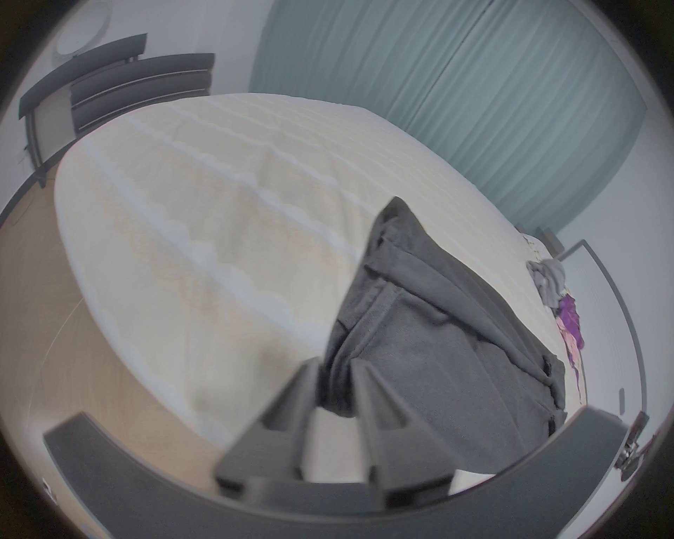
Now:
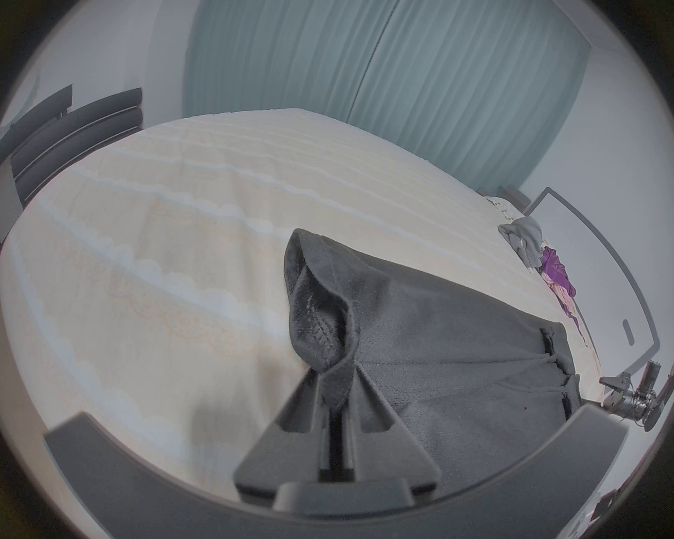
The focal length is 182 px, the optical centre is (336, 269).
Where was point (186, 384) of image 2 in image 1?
[301, 280]
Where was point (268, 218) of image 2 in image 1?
[357, 195]
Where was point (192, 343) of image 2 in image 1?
[309, 255]
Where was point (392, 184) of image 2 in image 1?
[442, 198]
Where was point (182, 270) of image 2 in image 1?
[300, 208]
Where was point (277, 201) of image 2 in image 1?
[362, 185]
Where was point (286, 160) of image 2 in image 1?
[364, 155]
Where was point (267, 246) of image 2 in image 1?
[358, 213]
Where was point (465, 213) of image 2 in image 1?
[499, 240]
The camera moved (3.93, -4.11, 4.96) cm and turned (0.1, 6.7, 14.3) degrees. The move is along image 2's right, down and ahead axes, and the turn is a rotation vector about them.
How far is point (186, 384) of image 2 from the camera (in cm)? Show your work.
Match in image 1: (301, 280)
Lens distortion: too large to triangulate
Estimated depth ≈ 6.3 cm
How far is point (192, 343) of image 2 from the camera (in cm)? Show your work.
Match in image 1: (309, 255)
Lens distortion: too large to triangulate
Estimated depth ≈ 7.6 cm
